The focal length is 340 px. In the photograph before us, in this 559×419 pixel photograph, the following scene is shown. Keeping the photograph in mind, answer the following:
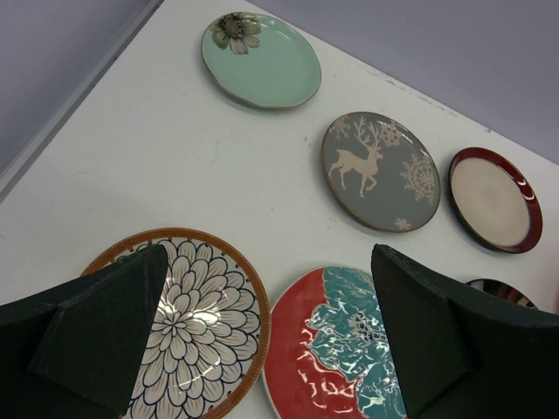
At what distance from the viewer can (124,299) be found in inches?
4.32

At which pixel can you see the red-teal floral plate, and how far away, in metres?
(341, 350), 0.403 metres

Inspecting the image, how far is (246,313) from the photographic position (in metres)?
0.376

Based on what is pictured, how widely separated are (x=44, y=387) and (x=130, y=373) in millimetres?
43

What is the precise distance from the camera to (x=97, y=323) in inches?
3.68

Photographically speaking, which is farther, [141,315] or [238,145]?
[238,145]

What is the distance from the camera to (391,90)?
632 millimetres

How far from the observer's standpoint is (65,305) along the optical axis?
8.1cm

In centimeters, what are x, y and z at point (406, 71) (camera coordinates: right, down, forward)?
(23.5, -26.9, 63.6)

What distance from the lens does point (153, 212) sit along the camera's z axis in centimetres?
40.2

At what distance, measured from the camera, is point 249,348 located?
36.2 cm

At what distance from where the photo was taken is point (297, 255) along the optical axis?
43.9 centimetres

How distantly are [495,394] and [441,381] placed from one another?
0.020 meters

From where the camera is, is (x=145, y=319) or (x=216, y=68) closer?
(x=145, y=319)

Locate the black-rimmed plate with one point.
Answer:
[493, 289]

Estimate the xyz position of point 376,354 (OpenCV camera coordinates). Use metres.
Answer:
(0.116, 0.172, 0.414)

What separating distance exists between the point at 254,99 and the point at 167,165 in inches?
6.76

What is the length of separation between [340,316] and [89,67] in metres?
0.467

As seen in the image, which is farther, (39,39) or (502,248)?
(502,248)
